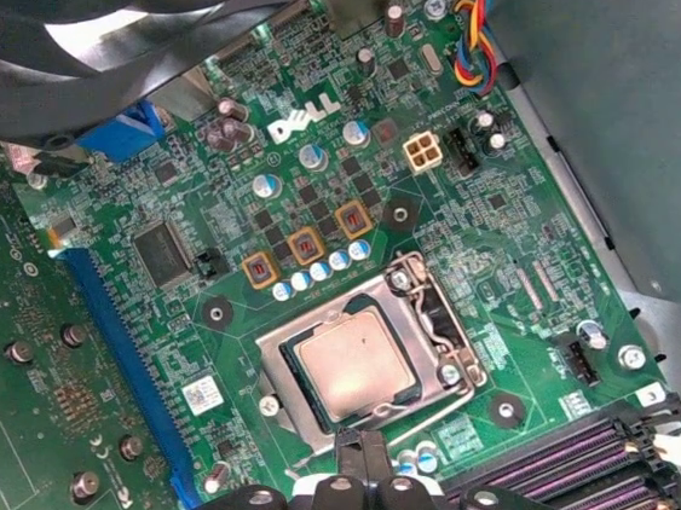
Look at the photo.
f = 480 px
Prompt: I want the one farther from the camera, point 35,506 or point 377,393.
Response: Point 377,393.

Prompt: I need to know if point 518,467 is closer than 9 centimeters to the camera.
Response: Nope.

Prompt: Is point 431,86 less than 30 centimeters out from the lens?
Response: Yep.

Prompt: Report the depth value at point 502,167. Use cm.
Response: 16.1 centimeters.

